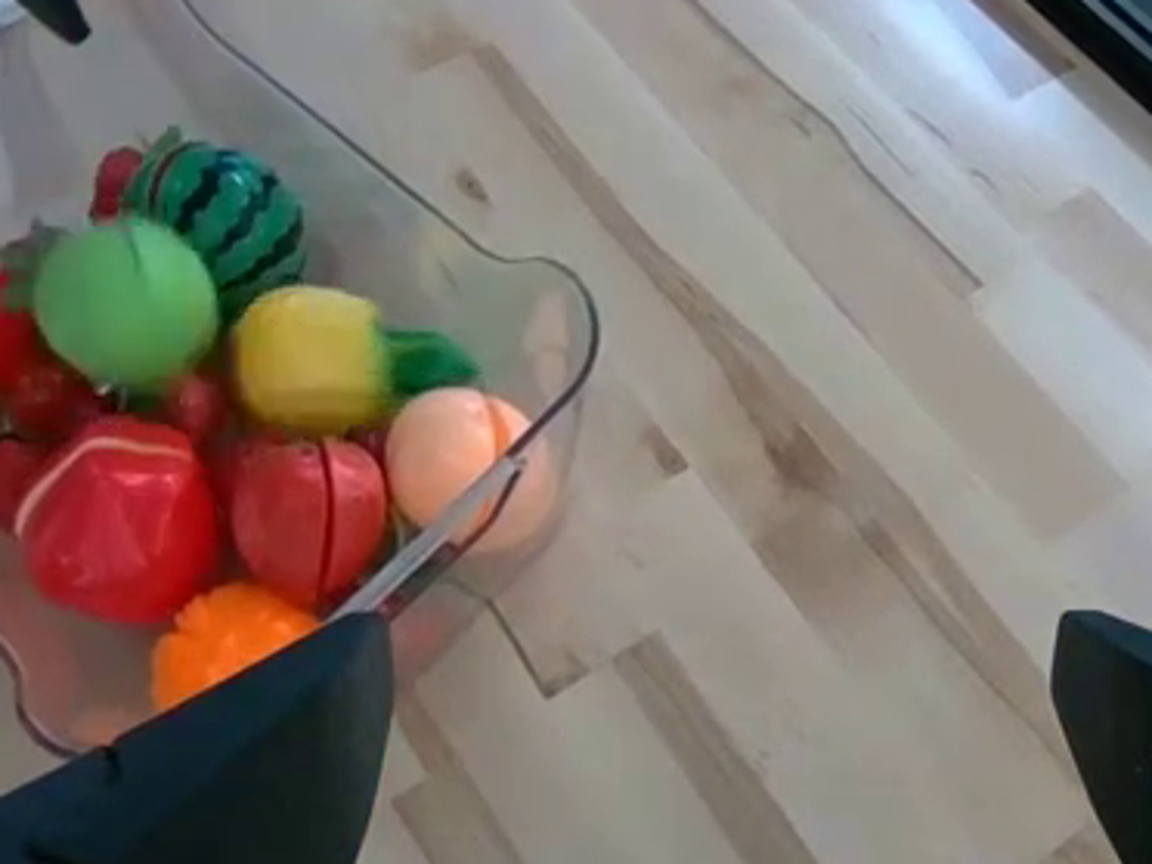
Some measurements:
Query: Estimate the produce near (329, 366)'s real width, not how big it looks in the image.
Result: 1.8 inches
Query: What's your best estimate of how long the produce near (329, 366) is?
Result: 3.0 inches
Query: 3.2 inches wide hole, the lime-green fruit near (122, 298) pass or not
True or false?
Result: true
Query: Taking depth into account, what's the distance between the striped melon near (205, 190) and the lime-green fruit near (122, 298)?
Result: 2.0 inches
